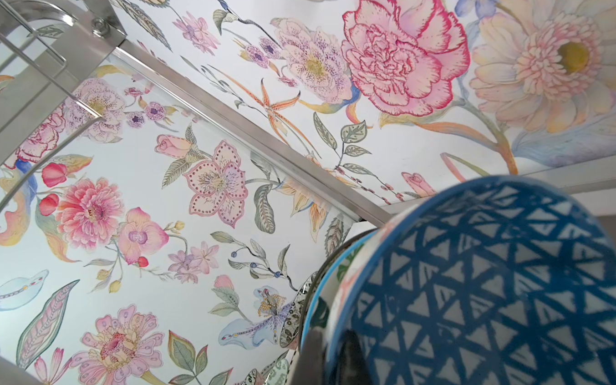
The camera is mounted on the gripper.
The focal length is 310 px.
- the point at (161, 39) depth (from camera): 56 centimetres
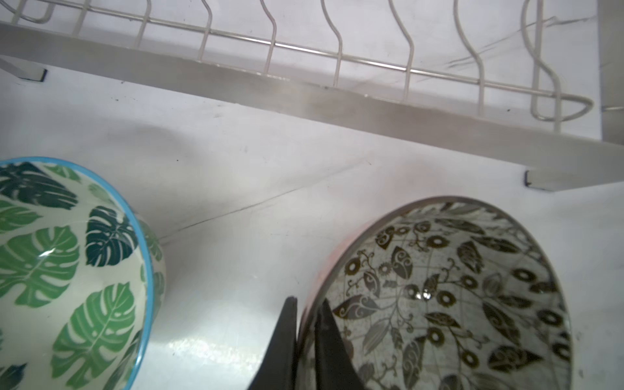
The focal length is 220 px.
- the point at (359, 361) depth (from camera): 11 centimetres
